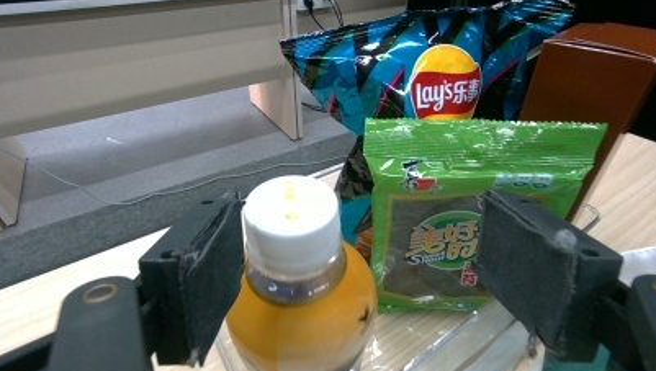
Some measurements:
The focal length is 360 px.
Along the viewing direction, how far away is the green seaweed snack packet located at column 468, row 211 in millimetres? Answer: 200
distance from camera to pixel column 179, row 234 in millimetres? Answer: 74
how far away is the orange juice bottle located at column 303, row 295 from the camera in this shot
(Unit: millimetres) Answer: 113
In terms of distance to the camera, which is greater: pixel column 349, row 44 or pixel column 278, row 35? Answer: pixel column 278, row 35
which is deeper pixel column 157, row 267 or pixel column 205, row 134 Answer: pixel column 205, row 134
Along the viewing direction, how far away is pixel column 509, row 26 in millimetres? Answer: 213
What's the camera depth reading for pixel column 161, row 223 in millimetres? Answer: 1319
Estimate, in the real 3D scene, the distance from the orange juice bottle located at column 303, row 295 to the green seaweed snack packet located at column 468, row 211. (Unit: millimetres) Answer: 125
